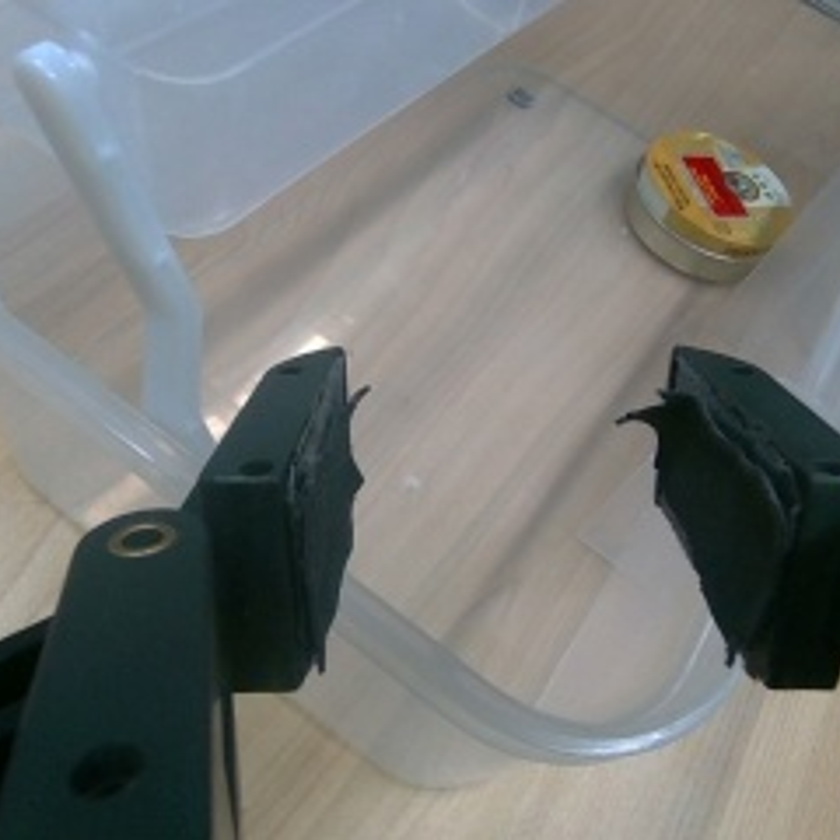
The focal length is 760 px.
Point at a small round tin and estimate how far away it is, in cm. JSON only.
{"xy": [705, 201], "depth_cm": 31.6}
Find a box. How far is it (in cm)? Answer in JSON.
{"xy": [411, 236], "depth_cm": 30.2}
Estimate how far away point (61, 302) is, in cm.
24.9
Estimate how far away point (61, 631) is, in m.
0.060
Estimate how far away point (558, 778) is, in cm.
20.9
